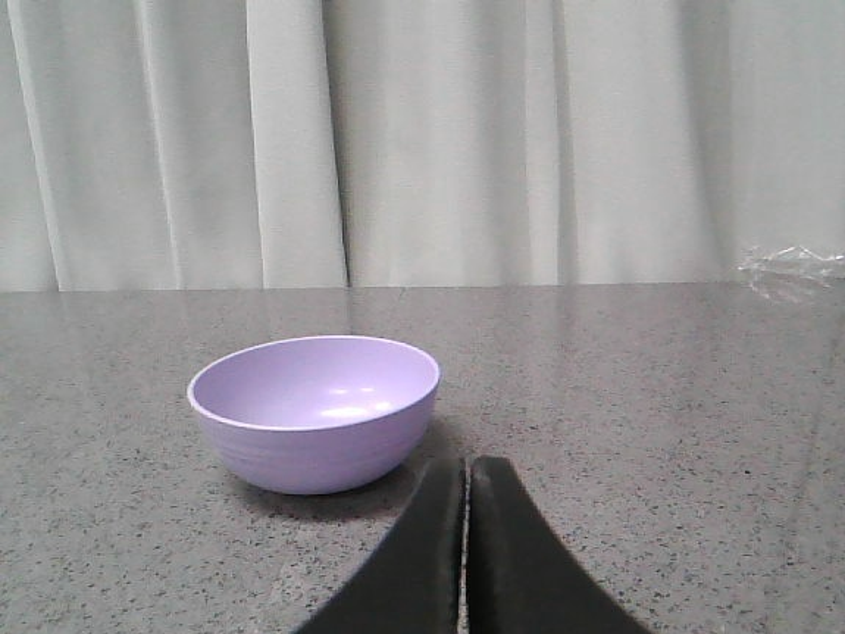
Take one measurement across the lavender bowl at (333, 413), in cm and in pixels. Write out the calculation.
Physical size ≈ 11.4 cm
Edge pixels: (201, 428), (432, 402)
Apparent size = sqrt((432 - 201)^2 + (428 - 402)^2) = 232 px
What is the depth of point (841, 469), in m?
0.41
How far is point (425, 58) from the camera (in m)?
0.76
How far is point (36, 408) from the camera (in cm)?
51.6
